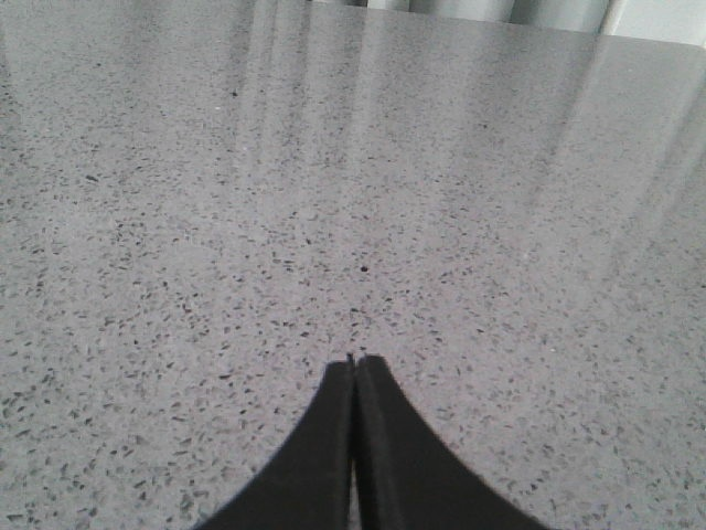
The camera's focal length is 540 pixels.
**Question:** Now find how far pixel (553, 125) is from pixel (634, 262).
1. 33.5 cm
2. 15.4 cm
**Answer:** 2.

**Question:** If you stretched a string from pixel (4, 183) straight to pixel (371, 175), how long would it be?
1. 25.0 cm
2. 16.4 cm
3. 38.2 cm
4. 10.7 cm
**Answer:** 2.

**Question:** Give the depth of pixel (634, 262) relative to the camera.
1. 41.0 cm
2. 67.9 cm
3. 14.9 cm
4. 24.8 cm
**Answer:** 4.

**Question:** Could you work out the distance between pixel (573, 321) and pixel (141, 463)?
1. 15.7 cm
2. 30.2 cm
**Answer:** 1.

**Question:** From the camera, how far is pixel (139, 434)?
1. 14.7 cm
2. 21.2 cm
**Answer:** 1.

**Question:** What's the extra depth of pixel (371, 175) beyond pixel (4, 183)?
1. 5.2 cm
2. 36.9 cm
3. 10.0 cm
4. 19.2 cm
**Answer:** 1.

